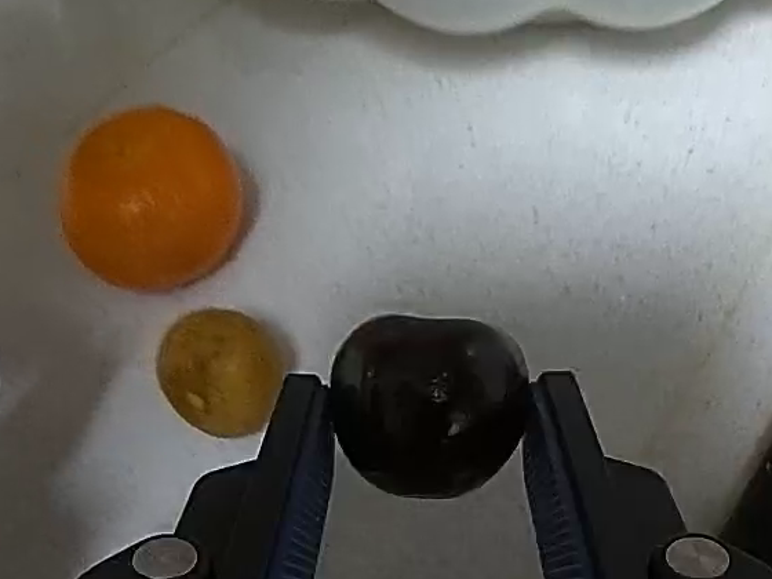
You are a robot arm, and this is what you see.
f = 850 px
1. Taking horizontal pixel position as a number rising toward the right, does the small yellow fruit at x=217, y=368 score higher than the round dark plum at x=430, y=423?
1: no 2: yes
1
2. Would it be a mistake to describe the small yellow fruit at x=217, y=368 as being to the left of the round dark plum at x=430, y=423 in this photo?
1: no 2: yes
1
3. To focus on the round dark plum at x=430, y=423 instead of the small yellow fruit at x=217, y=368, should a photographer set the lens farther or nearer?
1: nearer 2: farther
1
